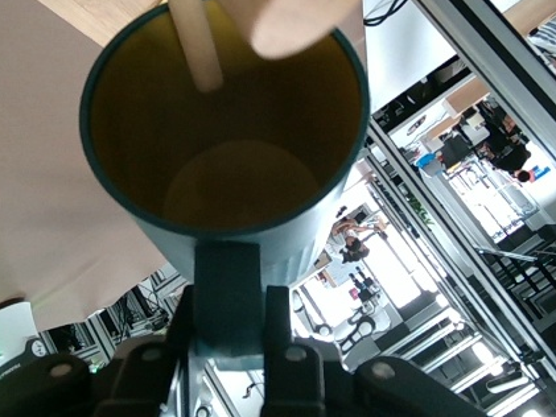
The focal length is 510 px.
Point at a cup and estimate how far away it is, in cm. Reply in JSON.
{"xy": [225, 139], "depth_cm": 19.3}
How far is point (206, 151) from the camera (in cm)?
19.3
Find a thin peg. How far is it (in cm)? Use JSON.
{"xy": [188, 3], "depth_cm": 13.2}
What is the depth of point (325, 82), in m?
0.158
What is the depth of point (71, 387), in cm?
10.6
